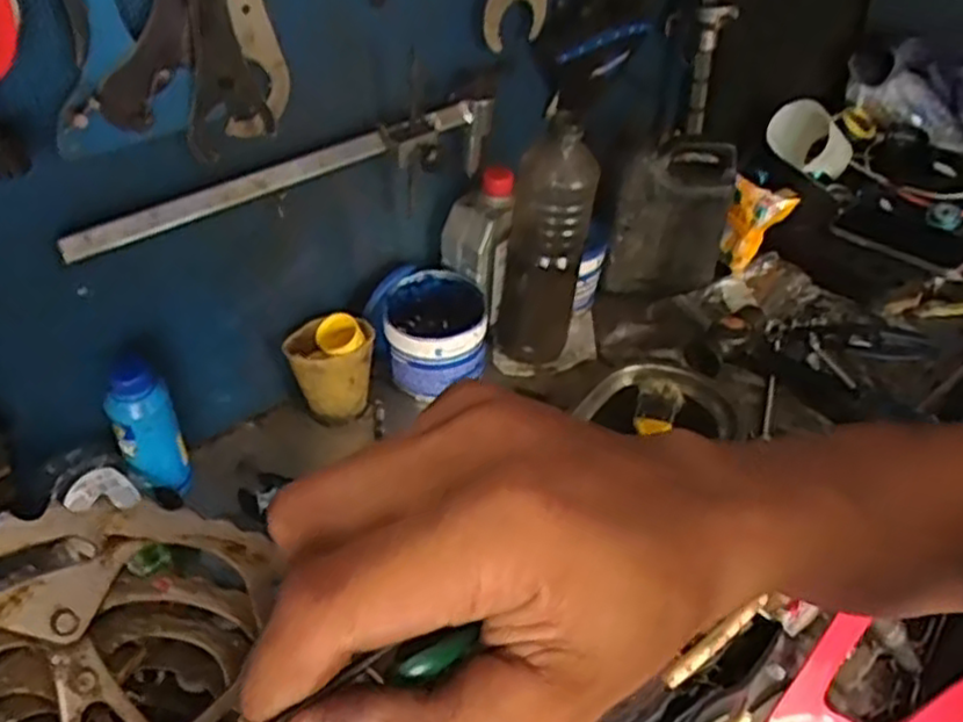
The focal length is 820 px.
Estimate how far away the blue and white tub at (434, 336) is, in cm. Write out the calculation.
Edge pixels: (428, 269), (428, 403)
Physical span ≈ 13.6 cm
Span in the image = 403 - 269 = 134 px
Distance from the camera = focal length · physical span / span in the image = 820 · 13.6 / 134 = 83.2 cm
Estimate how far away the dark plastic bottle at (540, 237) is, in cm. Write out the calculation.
Edge pixels: (569, 111), (519, 362)
Physical span ≈ 24.9 cm
Span in the image = √((569 - 519)² + (362 - 111)²) = 256 px
Distance from the camera = focal length · physical span / span in the image = 820 · 24.9 / 256 = 79.8 cm
